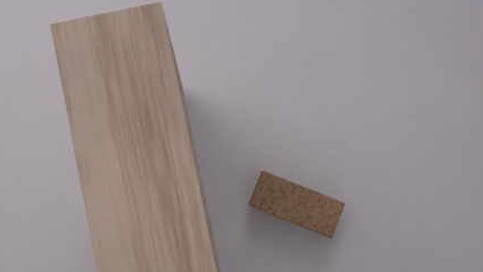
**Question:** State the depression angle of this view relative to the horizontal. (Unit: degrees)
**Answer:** 83

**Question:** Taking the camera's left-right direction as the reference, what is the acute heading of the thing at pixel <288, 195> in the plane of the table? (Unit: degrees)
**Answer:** 21

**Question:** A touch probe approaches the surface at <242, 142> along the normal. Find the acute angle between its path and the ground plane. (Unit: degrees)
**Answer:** 90

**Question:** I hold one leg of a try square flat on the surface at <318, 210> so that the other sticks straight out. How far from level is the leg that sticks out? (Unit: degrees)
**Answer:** 90

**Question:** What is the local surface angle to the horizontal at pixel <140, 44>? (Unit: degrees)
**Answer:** 0

